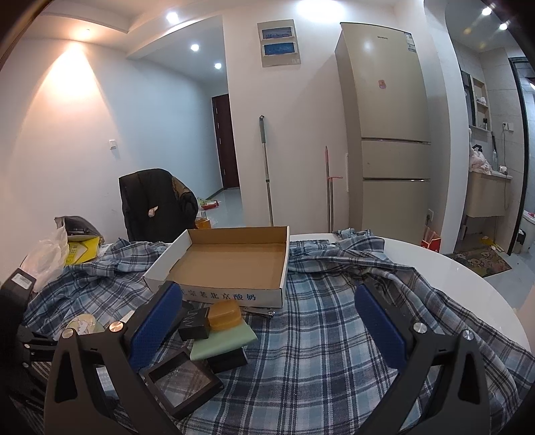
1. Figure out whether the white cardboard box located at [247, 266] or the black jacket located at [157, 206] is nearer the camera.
The white cardboard box
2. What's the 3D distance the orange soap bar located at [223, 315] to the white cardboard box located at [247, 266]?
Roughly 6.3 inches
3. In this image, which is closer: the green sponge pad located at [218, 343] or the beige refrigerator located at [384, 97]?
The green sponge pad
